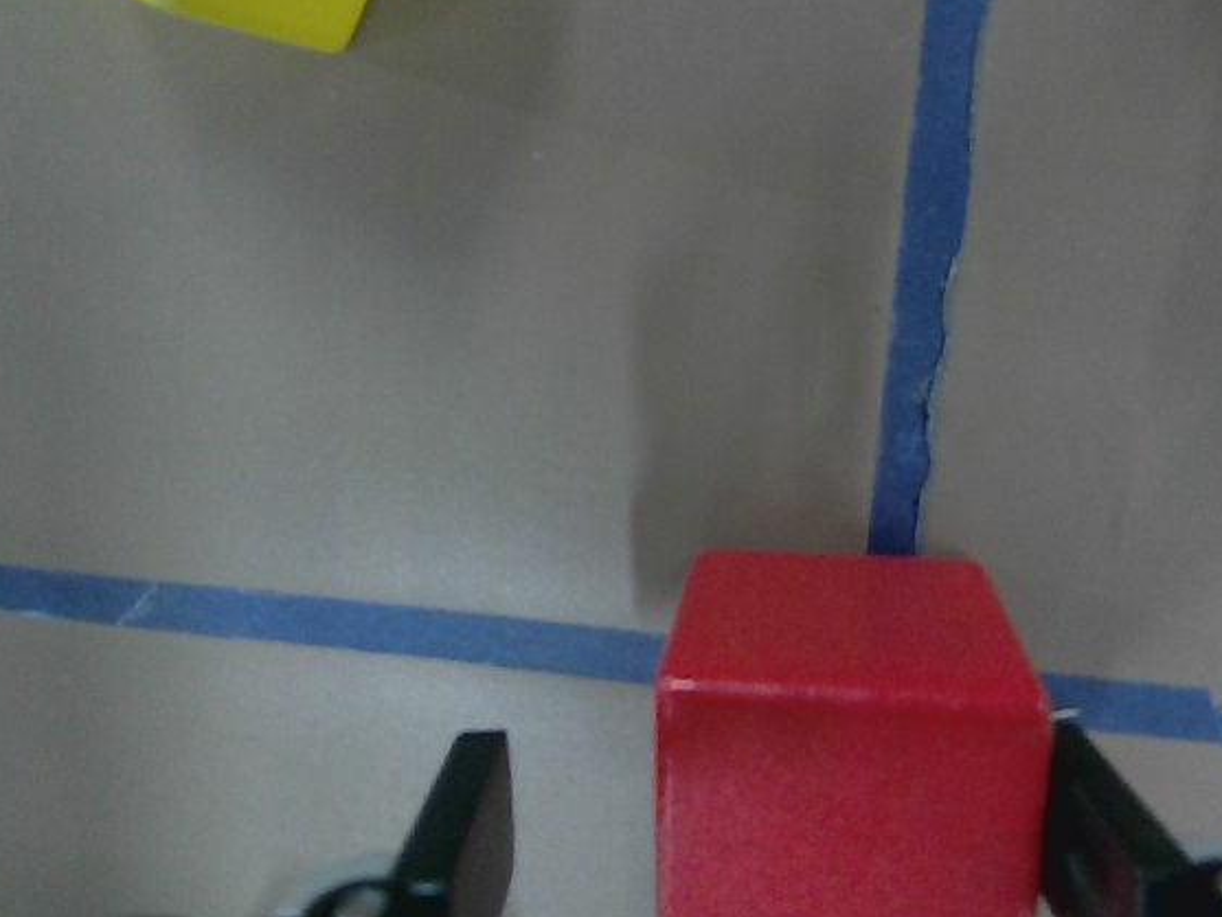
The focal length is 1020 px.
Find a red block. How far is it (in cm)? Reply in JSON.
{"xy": [847, 738], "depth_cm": 13.0}
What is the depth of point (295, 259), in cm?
17.7
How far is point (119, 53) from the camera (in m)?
0.174
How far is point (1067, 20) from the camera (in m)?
0.155
